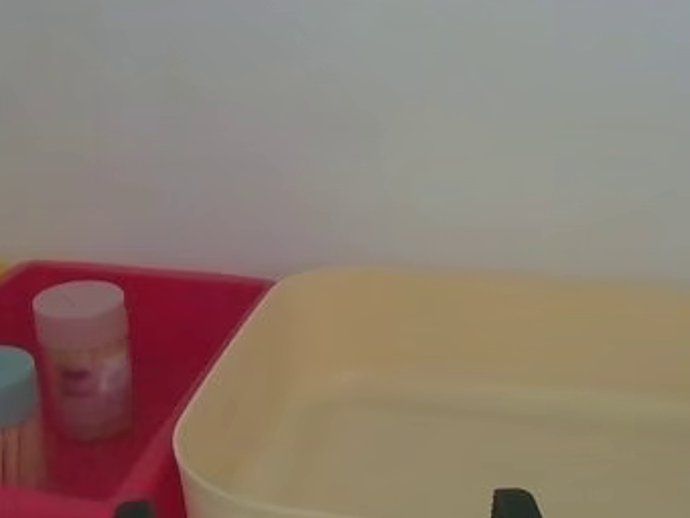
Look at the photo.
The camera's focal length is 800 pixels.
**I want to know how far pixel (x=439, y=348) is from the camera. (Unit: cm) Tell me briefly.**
From the lens, pixel (x=439, y=348) is about 50.9 cm away.

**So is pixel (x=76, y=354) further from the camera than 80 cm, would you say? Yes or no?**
No.

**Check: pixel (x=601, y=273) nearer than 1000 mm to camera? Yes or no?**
Yes.

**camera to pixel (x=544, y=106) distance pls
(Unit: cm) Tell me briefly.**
The z-distance from the camera to pixel (x=544, y=106) is 49.2 cm.

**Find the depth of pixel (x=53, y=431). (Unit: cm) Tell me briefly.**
Pixel (x=53, y=431) appears at a camera distance of 44.4 cm.

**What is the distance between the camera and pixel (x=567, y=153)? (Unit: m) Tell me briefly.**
The depth of pixel (x=567, y=153) is 0.499 m.

